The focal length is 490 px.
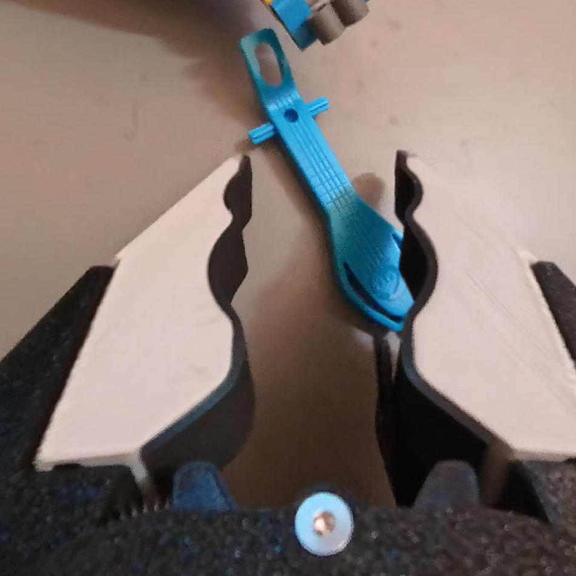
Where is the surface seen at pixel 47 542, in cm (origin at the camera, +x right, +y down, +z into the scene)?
(-2.6, 2.7, 6.1)

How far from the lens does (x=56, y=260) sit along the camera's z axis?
0.145 metres

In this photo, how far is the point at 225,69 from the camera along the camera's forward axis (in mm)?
154

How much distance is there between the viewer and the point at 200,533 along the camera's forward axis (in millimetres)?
57

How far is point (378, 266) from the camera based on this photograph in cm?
14.6

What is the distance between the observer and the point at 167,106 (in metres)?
0.151

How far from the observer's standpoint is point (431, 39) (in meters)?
0.164

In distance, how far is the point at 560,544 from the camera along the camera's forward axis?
52 millimetres

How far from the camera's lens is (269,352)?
0.489 ft

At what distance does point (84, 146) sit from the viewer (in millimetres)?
148
